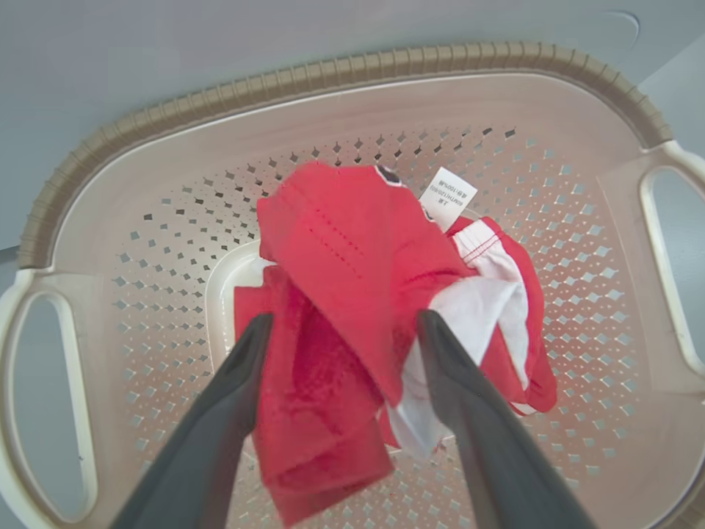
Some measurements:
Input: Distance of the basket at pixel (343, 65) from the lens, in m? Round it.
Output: 0.16 meters.
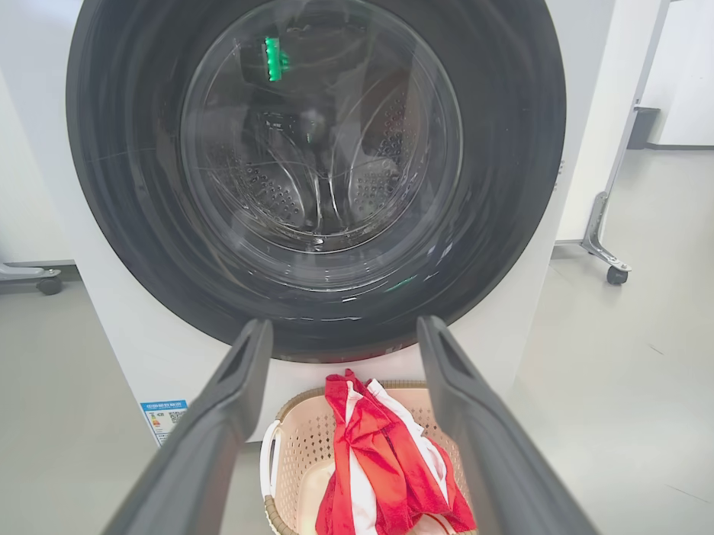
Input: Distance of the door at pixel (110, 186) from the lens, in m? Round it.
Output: 0.35 meters.
